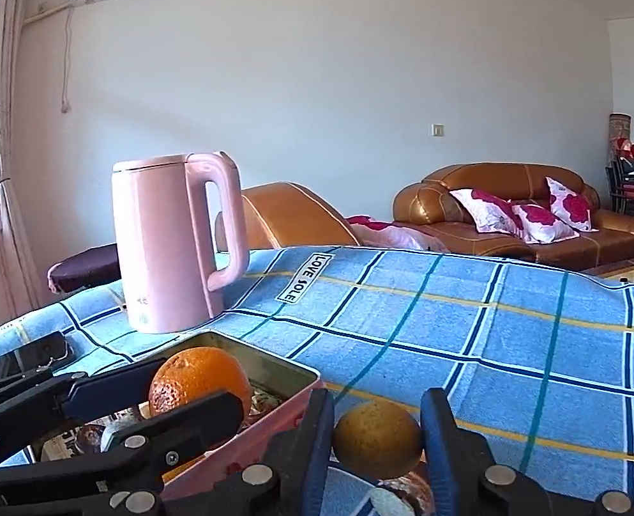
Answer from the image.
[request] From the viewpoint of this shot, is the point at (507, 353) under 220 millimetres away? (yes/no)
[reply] no
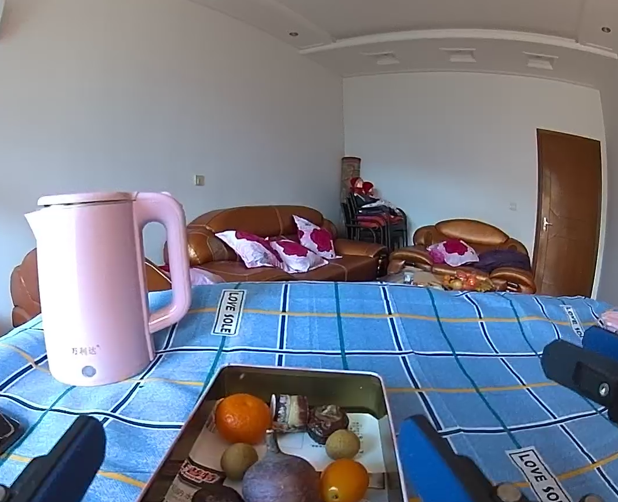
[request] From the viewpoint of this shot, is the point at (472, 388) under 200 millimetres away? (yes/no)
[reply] no
